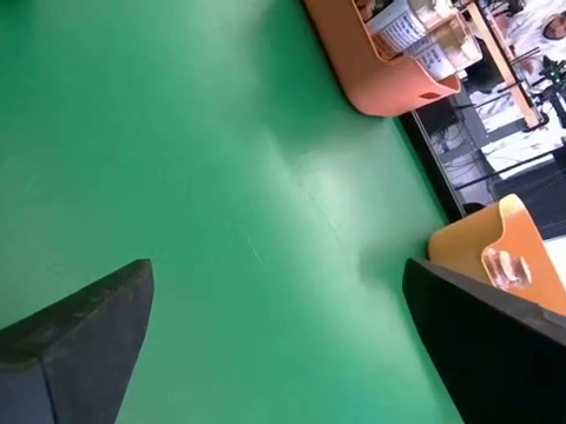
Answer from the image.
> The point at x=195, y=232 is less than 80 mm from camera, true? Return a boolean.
False
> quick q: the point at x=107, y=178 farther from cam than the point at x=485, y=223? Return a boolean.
False
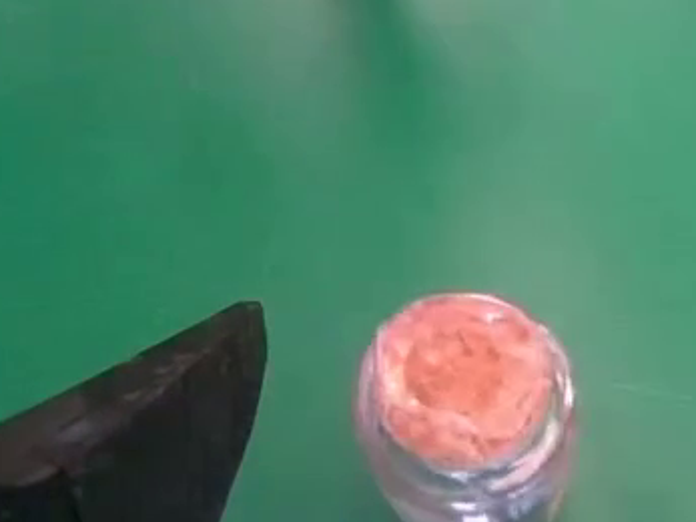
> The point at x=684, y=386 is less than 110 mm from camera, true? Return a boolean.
False
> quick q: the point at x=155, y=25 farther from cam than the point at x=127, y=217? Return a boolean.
True
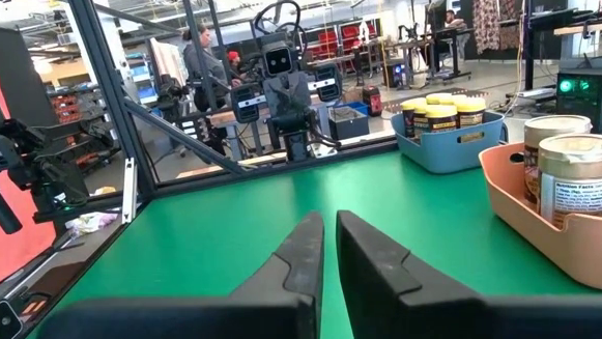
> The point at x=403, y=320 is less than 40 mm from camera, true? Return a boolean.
False
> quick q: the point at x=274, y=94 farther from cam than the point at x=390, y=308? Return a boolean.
True
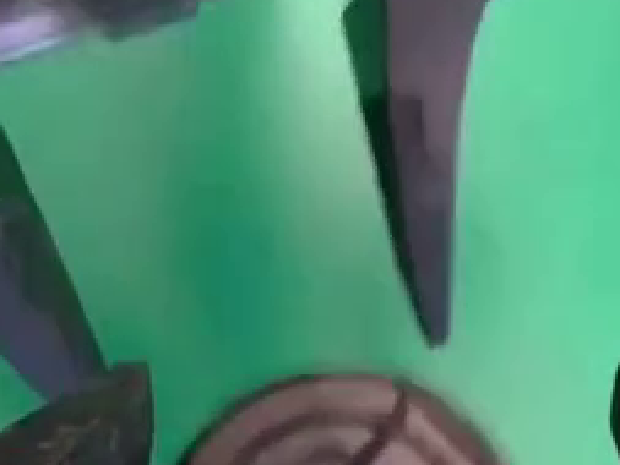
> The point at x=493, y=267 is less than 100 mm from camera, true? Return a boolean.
False
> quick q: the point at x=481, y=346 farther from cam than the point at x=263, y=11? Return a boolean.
False
